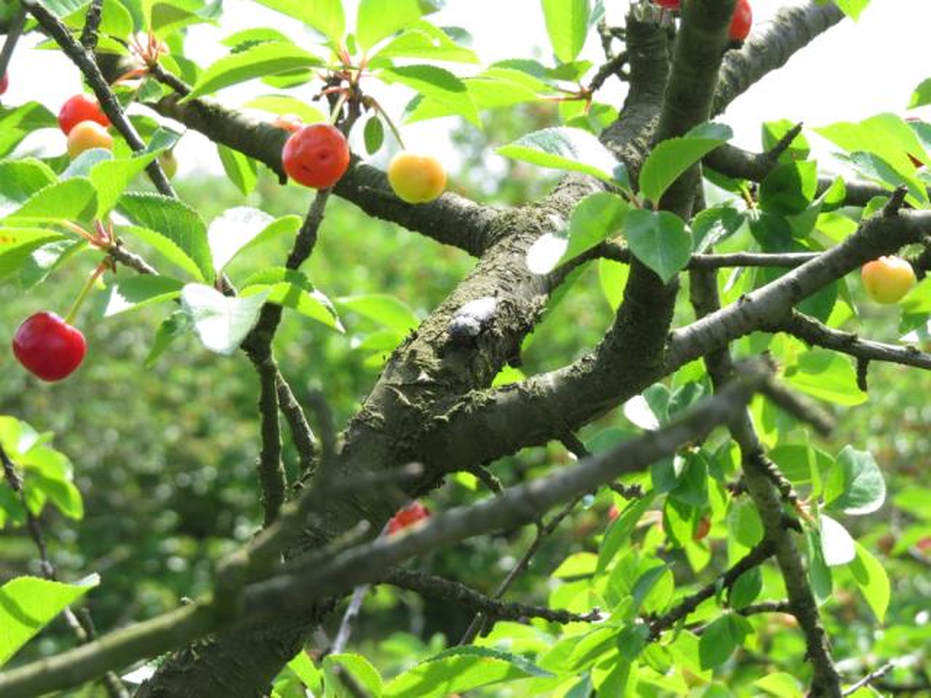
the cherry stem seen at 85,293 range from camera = 537 millimetres
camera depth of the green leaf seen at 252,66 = 523 millimetres
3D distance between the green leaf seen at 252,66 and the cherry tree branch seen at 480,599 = 185 millimetres
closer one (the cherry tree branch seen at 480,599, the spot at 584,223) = the spot at 584,223
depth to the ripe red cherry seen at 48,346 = 559 millimetres
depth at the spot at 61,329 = 561 millimetres
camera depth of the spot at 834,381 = 641 millimetres
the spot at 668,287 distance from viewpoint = 488 millimetres
